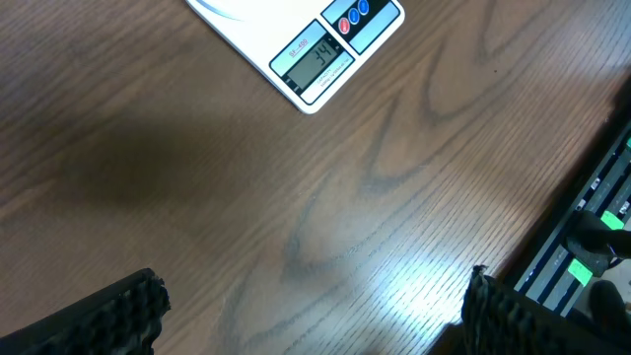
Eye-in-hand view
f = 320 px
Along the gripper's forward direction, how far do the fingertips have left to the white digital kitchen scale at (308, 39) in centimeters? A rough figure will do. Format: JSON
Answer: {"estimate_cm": 26}
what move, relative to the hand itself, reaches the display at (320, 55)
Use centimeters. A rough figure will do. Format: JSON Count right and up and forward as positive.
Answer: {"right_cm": 0, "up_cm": 4, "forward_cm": 26}
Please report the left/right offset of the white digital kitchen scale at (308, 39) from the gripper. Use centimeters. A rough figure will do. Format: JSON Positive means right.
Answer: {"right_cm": -1}
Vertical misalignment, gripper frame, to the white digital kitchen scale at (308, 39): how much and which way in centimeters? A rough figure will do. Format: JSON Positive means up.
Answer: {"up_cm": 6}
